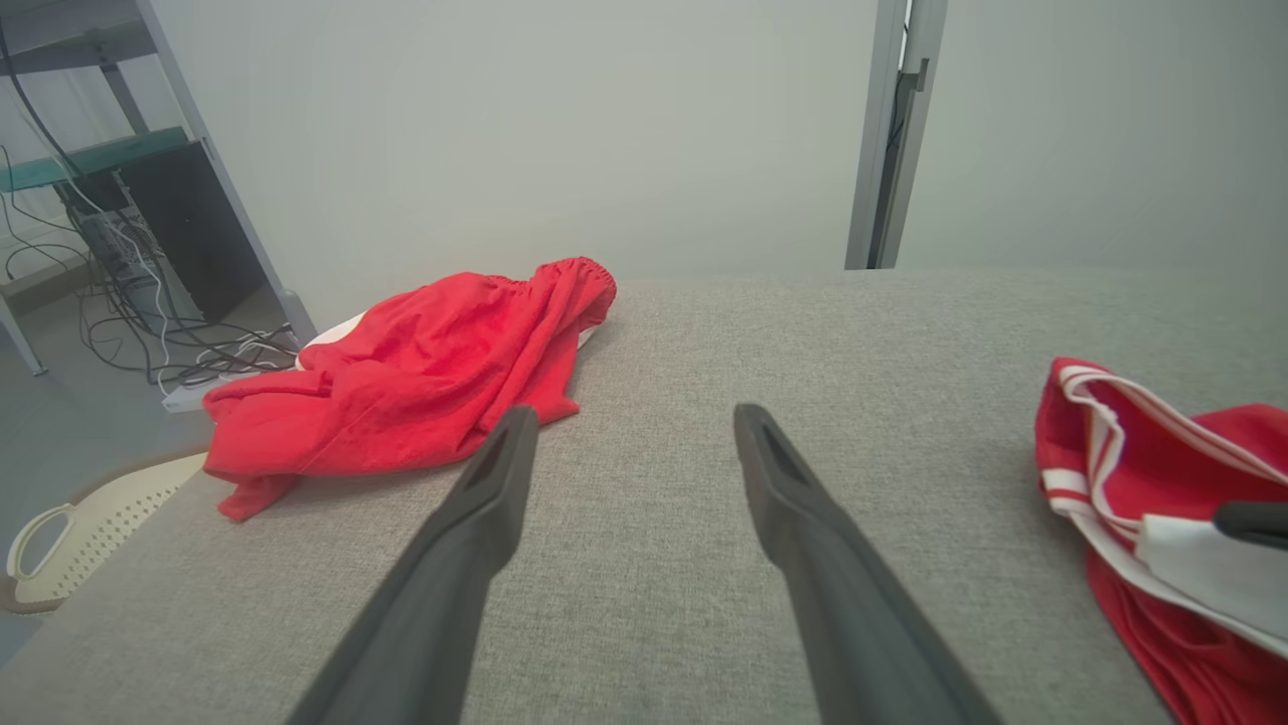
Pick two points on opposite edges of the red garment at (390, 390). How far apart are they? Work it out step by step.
Physical size ≈ 22.4 cm
Endpoints: (207, 457), (606, 313)
Size in pixels = √((606 - 207)² + (457 - 313)²) = 424 px
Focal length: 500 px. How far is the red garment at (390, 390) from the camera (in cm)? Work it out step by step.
Depth = focal length · physical size / size in pixels = 500 · 22.4 / 424 = 26.4 cm
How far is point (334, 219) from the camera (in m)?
0.776
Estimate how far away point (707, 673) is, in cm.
16.2
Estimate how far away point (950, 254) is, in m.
0.662
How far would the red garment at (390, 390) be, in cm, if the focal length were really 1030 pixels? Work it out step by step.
Depth = focal length · physical size / size in pixels = 1030 · 22.4 / 424 = 54.4 cm
